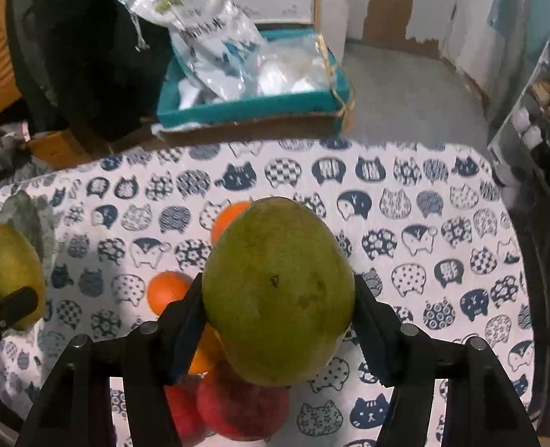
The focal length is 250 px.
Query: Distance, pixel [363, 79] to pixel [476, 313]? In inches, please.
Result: Approximately 44.2 inches.
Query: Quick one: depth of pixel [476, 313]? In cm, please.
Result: Approximately 20.0 centimeters.
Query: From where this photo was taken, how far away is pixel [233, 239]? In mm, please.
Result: Approximately 95 millimeters.
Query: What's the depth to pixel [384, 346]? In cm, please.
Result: Around 6.6 centimeters.
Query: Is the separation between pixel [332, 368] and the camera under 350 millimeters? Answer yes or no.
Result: yes
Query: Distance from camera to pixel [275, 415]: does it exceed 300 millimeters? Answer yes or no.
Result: no
